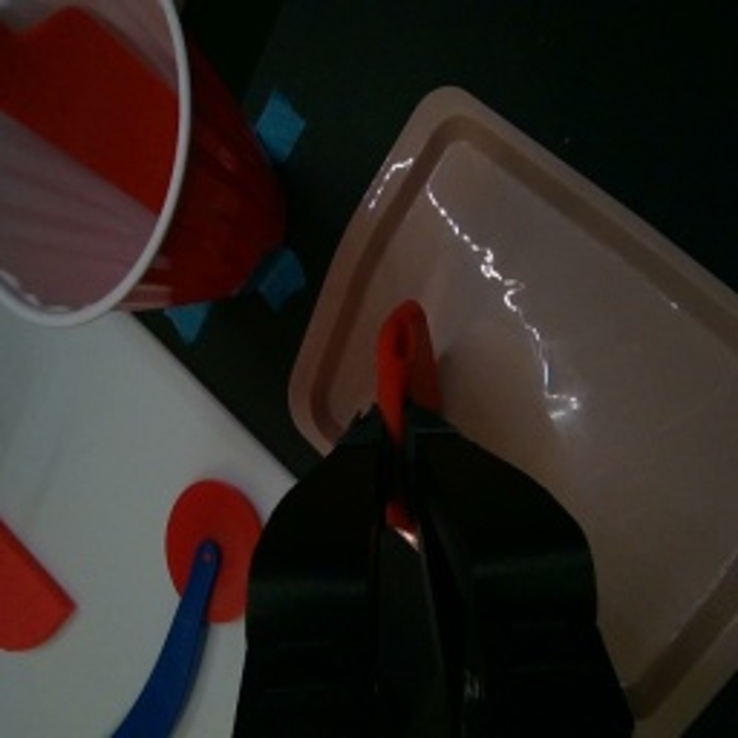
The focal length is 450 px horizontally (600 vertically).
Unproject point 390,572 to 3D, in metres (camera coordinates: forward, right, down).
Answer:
(0.227, 0.010, 0.077)

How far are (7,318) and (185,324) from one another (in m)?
0.12

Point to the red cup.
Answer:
[116,174]

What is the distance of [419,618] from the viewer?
22.5 centimetres

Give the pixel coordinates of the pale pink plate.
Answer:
(563,304)

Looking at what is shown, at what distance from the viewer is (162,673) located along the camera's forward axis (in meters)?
0.24

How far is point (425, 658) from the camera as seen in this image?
0.23 m

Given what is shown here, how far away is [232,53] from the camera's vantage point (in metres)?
0.24

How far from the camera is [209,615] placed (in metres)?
0.24

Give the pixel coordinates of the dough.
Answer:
(402, 353)

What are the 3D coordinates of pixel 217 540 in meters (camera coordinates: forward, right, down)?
(0.237, -0.081, 0.068)

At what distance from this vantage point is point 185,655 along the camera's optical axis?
23.7cm

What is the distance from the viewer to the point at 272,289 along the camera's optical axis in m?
0.24

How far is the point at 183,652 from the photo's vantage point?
238 millimetres
